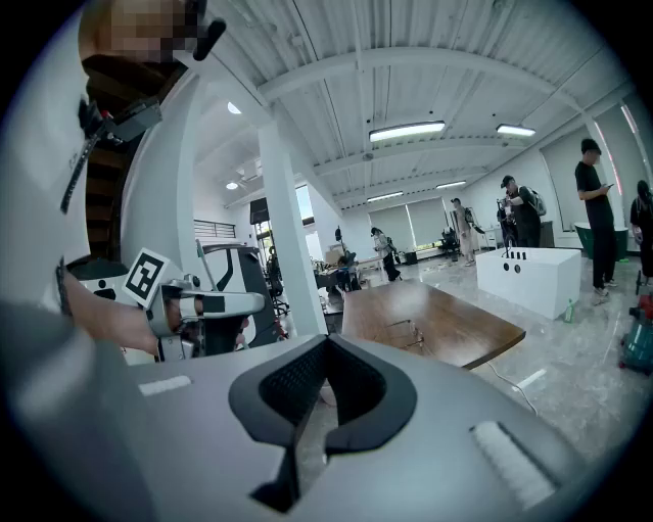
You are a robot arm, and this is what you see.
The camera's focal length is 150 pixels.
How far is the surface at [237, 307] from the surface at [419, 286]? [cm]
Approximately 110 cm

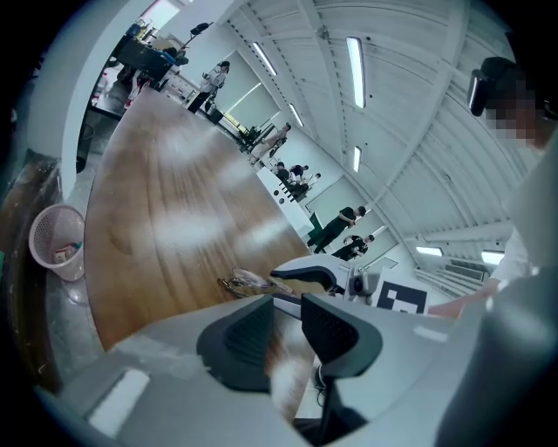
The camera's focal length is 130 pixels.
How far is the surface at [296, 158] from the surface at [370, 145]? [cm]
Approximately 278 cm

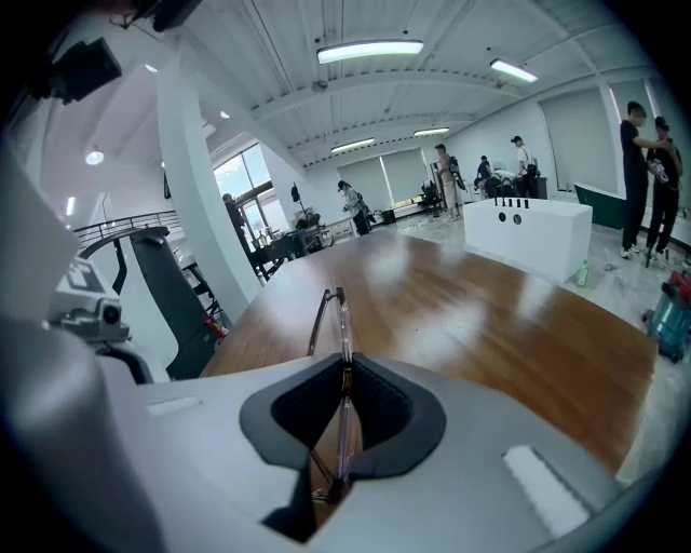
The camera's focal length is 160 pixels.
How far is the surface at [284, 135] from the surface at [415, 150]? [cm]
Approximately 392 cm

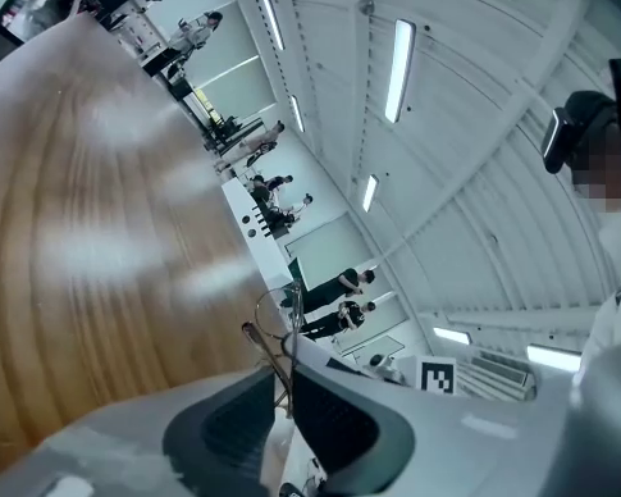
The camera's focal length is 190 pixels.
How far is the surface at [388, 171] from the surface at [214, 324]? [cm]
Approximately 363 cm

